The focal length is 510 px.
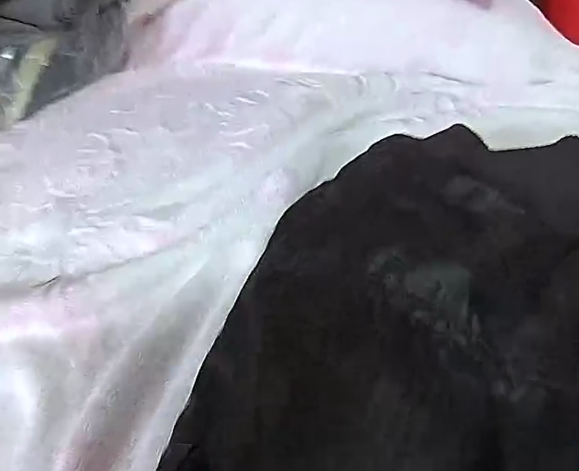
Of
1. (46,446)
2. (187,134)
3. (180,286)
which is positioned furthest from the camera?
(187,134)

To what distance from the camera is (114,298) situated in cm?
27.4

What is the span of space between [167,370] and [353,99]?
11.47 inches

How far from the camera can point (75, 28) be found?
18.78 inches

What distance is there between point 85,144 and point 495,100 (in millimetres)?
378

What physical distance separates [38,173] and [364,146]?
0.884ft

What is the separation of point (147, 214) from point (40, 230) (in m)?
0.086

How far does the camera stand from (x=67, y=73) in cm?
48.6

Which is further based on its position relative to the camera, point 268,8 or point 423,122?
point 268,8

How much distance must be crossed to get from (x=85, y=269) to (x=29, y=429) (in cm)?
10.6

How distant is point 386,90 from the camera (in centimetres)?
44.8

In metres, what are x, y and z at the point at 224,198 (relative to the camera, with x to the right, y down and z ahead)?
(-0.043, -0.024, 0.327)

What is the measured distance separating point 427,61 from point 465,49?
0.148 feet

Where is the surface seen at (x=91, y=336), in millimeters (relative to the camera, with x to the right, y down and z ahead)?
(-108, 50, 255)

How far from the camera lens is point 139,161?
1.243 feet

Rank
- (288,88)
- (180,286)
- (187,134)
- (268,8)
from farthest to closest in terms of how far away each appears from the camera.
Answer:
1. (268,8)
2. (288,88)
3. (187,134)
4. (180,286)

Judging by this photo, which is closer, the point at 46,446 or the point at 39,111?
the point at 46,446

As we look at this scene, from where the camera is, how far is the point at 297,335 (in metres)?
0.188

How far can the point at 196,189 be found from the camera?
1.114ft

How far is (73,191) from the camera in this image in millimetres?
363

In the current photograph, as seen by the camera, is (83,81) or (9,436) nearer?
(9,436)

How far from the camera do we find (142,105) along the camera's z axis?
1.502ft

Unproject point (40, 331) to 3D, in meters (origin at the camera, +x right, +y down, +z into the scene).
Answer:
(-0.144, 0.048, 0.260)
